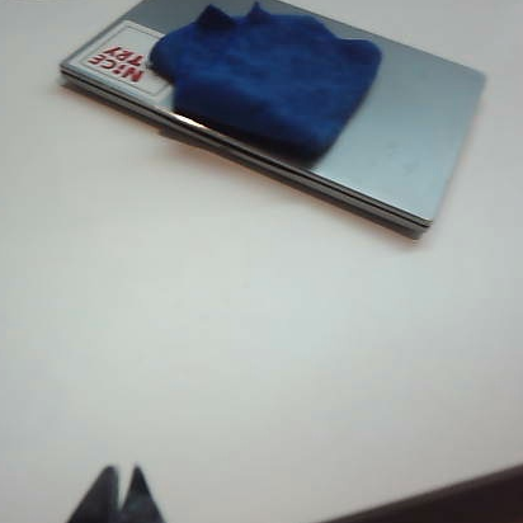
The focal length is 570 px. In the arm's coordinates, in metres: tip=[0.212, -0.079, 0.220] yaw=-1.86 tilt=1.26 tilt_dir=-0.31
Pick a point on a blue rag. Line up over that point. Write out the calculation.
Blue rag: pixel (263, 76)
Going straight down, the gripper lands: below the image
Gap right in the image ≈ 0.082 m
Gap up in the image ≈ 0.396 m
Image right, in the arm's axes = (cos(yaw), sin(yaw)) = (cos(-1.86), sin(-1.86)) = (-0.285, -0.958)
Image up, in the arm's axes = (-sin(yaw), cos(yaw)) = (0.958, -0.285)
Move = gap right * image right + gap up * image up = 0.082 * (-0.285, -0.958) + 0.396 * (0.958, -0.285) = (0.356, -0.191) m
Goal = tip + move = (0.212, -0.079) + (0.356, -0.191) = (0.568, -0.270) m
Distance to move = sqrt(0.356^2 + (-0.191)^2) = 0.404 m
Lined up before moving (within 0.02 m)? 0.404 >= 0.02, so no
